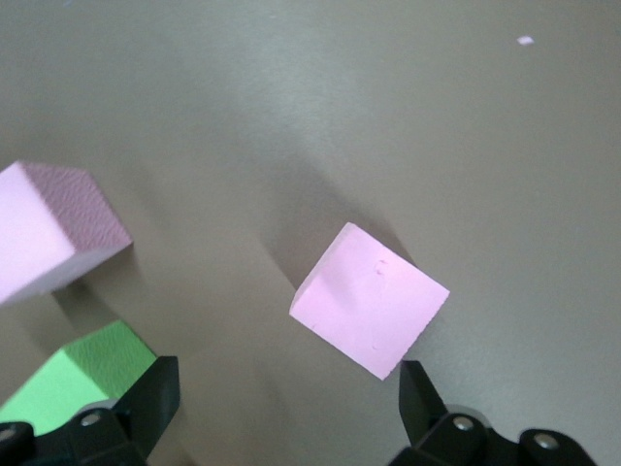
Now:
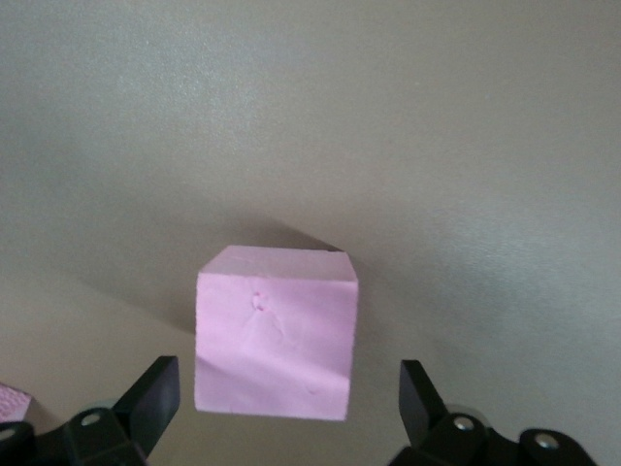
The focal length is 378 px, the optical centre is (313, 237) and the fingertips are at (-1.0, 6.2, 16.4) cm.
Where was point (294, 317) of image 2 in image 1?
[396, 291]
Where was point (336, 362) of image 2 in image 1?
[403, 335]
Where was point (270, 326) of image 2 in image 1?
[376, 287]
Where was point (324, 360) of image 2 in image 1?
[396, 329]
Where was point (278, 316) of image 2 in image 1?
[386, 284]
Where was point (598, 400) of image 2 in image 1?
out of view
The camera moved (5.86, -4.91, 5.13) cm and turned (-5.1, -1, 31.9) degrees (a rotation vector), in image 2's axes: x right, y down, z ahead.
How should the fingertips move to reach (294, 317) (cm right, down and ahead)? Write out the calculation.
Same point in image 1: (396, 291)
Lens distortion: small
With the camera's turn undone = (396, 291) rotated by (5.1, 1, -31.9) degrees = (409, 205)
Disparity in x = 409 - 294 = 115 px
Pixels from centre = 409 - 313 = 96 px
Depth = (focal length × move right - pixels from centre × move ahead) / disparity = (378 × 5.86 - 96 × 5.13) / 115 = (2215.08 - 492.48) / 115 = 1722.6 / 115 = 15.0 cm
Right of the camera = (x - centre x) × depth / focal length = (294 - 313) × 15.0 / 378 = -0.8 cm
Down from the camera = (y - centre y) × depth / focal length = (317 - 237) × 15.0 / 378 = 3.2 cm
From the fingertips = (right, down, depth) - fingertips = (-0.8, 3.2, 15.0) - (-1.0, 6.2, 16.4) = (0.2, -3.0, -1.4) cm
Between the fingers? no
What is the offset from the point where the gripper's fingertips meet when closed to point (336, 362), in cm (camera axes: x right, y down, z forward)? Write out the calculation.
Same point in image 1: (403, 335)
Lens distortion: small
With the camera's turn undone = (403, 335) rotated by (5.1, 1, -31.9) degrees = (437, 239)
Disparity in y = 239 - 362 = -123 px
Pixels from centre = 239 - 237 = 2 px
Depth = (focal length × move down - pixels from centre × move ahead) / disparity = (378 × (-4.91) - 2 × 5.13) / (-123) = (-1855.98 - 10.26) / (-123) = -1866.24 / (-123) = 15.2 cm
Right of the camera = (x - centre x) × depth / focal length = (336 - 313) × 15.2 / 378 = 0.9 cm
Down from the camera = (y - centre y) × depth / focal length = (362 - 237) × 15.2 / 378 = 5.0 cm
From the fingertips = (right, down, depth) - fingertips = (0.9, 5.0, 15.2) - (-1.0, 6.2, 16.4) = (1.9, -1.2, -1.2) cm
Between the fingers? maybe
